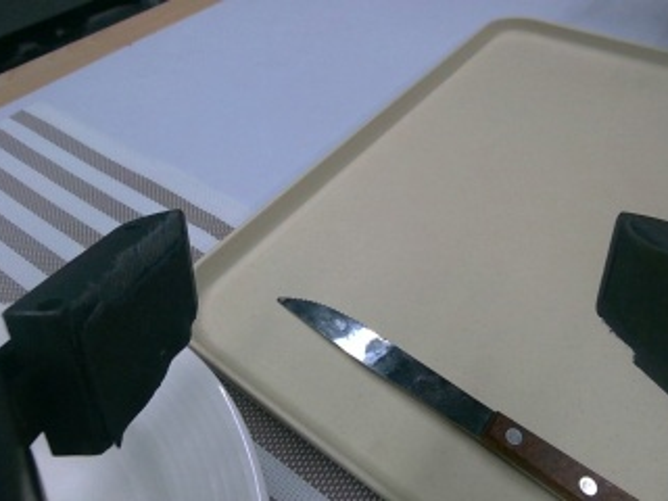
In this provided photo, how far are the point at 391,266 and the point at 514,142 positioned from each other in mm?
132

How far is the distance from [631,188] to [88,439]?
288mm

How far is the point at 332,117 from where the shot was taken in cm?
32.2

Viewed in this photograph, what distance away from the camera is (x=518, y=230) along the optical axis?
0.238 m

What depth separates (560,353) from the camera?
0.190 m

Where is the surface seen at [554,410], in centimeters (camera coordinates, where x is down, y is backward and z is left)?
(6.4, -17.5, -8.8)

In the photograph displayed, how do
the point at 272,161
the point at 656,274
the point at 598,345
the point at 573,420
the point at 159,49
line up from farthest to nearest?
the point at 159,49
the point at 272,161
the point at 598,345
the point at 573,420
the point at 656,274

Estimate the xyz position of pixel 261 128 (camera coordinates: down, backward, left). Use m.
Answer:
(-0.085, -0.320, 0.050)

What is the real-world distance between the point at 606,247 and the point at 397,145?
0.138 meters

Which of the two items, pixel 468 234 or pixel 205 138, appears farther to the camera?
pixel 205 138

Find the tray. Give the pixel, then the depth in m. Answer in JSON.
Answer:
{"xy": [508, 188], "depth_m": 0.260}

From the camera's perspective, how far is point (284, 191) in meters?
0.252

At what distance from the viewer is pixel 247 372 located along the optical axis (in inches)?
7.70

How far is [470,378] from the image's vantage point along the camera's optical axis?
18.6cm

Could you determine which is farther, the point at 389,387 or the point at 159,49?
the point at 159,49

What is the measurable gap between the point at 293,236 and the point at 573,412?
0.155m

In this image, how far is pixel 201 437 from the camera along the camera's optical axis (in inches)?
5.97

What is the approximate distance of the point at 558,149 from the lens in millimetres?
281

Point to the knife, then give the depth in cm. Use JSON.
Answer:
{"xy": [424, 380], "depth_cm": 18.4}
